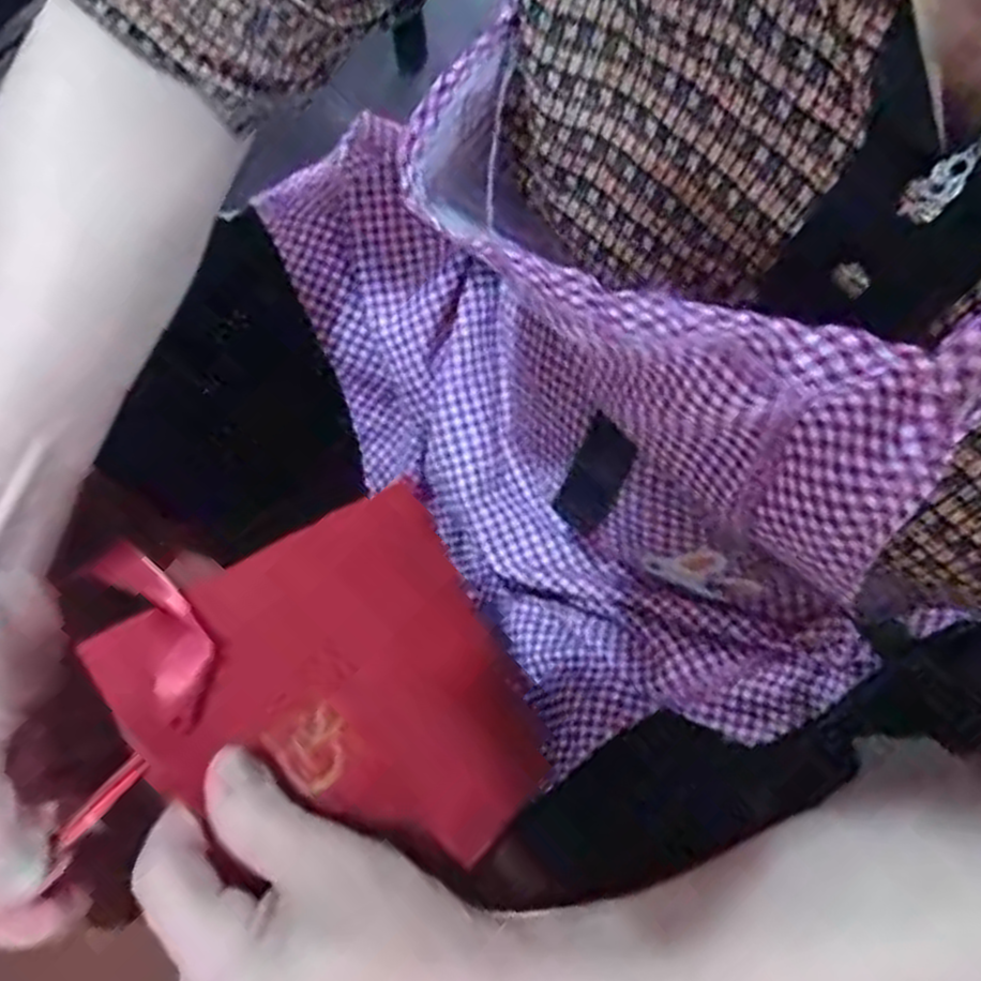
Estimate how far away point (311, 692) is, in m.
0.314
